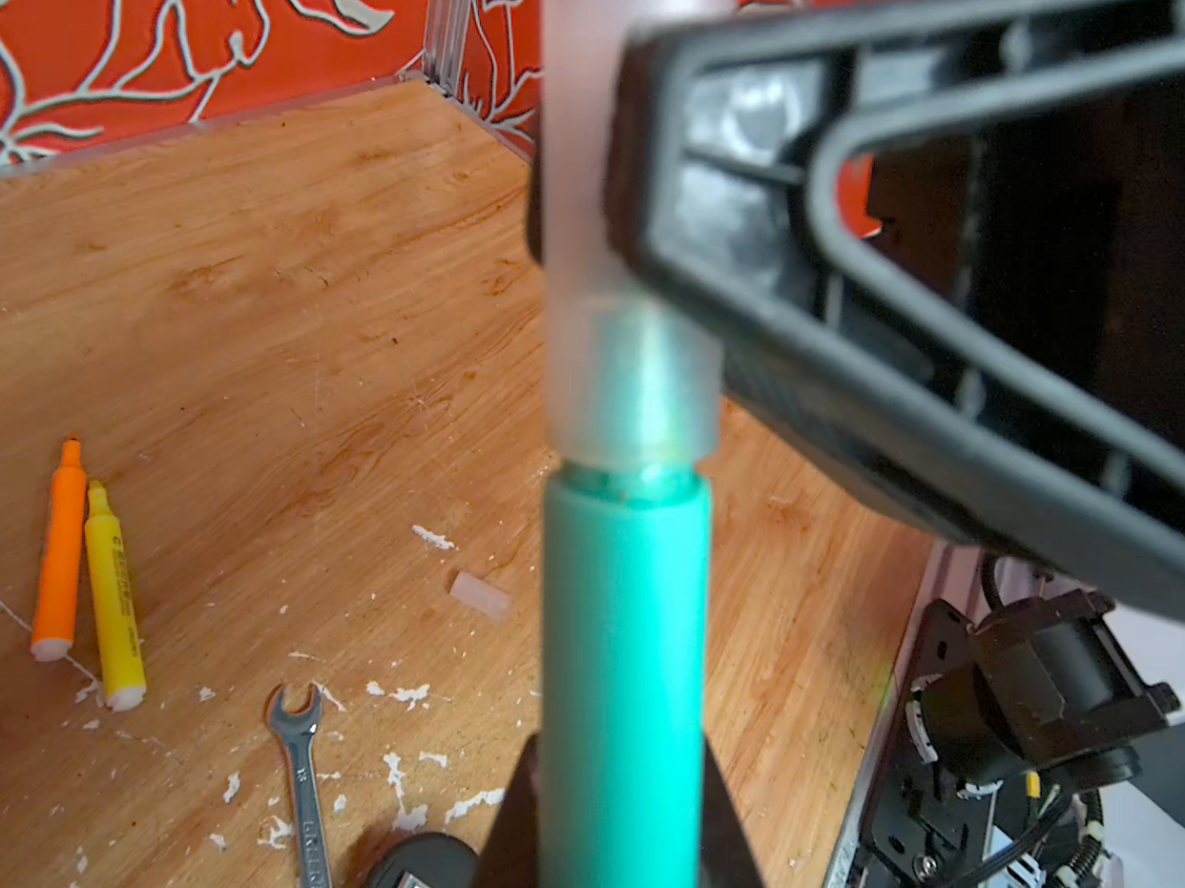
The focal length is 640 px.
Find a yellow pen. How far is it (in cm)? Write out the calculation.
Location: (118, 640)
Edges: (98, 483), (127, 709)
Apparent size = √((127 − 98)² + (709 − 483)²) = 228 px
Physical size ≈ 11.9 cm
Depth = focal length × physical size / apparent size = 640 × 11.9 / 228 = 33.4 cm
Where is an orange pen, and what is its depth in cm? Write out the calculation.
Location: (54, 624)
Edges: (50, 660), (77, 440)
Apparent size = √((77 − 50)² + (660 − 440)²) = 222 px
Physical size ≈ 11.7 cm
Depth = focal length × physical size / apparent size = 640 × 11.7 / 222 = 33.7 cm
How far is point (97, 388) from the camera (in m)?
0.400
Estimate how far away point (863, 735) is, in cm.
42.3
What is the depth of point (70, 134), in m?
0.524
